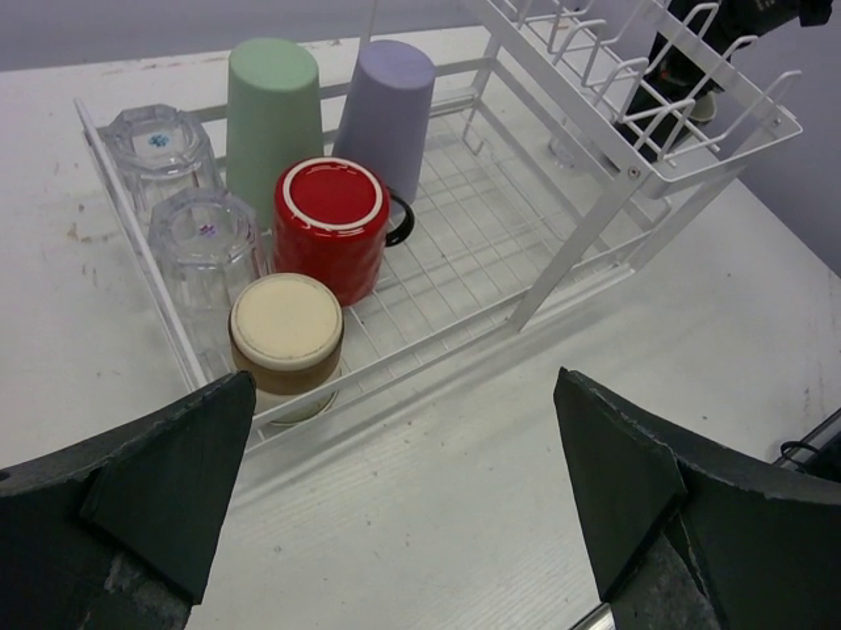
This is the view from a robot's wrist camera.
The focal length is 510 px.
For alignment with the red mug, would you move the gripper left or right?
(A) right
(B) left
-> B
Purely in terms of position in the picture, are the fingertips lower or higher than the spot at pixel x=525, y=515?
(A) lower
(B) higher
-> B
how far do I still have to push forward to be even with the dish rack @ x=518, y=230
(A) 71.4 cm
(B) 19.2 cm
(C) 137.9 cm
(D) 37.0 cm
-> D
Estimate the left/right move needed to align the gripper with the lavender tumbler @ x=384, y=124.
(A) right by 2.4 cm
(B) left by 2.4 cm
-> B
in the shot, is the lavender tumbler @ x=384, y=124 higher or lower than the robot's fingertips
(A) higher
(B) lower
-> A
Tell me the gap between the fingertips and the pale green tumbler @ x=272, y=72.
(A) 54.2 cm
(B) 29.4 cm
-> B
